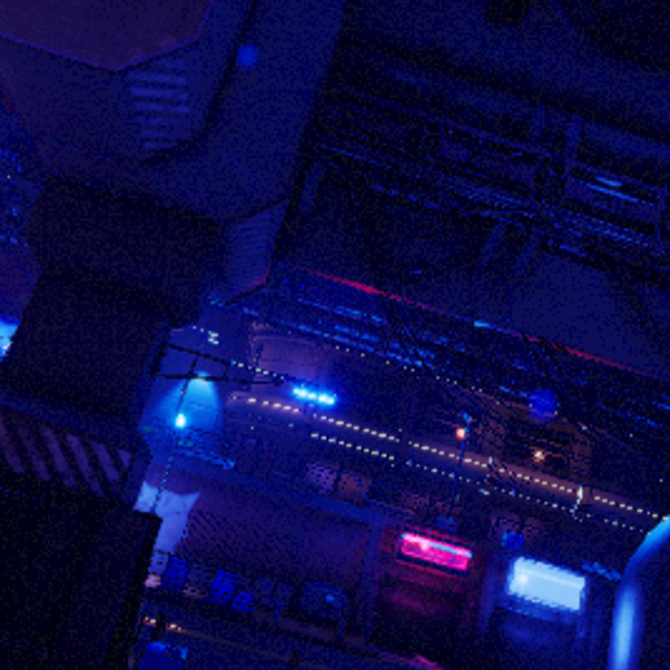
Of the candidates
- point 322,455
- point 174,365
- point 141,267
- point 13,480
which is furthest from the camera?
point 174,365

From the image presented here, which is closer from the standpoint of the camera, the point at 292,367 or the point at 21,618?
the point at 21,618

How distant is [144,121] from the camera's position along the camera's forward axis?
1083cm

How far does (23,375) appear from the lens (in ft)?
43.6

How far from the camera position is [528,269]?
18.3 meters

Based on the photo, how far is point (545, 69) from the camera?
15.4 m

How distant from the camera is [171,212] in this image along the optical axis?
13592 millimetres

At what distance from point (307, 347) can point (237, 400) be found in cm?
461

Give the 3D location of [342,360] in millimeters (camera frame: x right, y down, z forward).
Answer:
(511, 1006, 44059)

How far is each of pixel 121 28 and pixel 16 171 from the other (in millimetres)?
23128

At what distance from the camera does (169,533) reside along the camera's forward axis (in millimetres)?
35755

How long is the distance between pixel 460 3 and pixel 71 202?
308 inches

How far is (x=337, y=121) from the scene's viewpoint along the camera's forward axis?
1457 centimetres

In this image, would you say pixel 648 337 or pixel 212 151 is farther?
pixel 648 337

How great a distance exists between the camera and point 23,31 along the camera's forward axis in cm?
912

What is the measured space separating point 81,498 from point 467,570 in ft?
88.4

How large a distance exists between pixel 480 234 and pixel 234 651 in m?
13.4

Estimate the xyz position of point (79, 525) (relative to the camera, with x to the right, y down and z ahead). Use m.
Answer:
(-3.56, 2.54, 12.08)

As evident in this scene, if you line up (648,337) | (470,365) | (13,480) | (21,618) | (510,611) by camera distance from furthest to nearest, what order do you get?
(510,611) > (470,365) > (648,337) > (13,480) > (21,618)

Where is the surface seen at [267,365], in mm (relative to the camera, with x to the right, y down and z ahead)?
(-3591, 1275, 44979)

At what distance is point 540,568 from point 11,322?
32414mm

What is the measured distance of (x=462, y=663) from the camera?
3632 cm

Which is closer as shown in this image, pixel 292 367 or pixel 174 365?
pixel 292 367
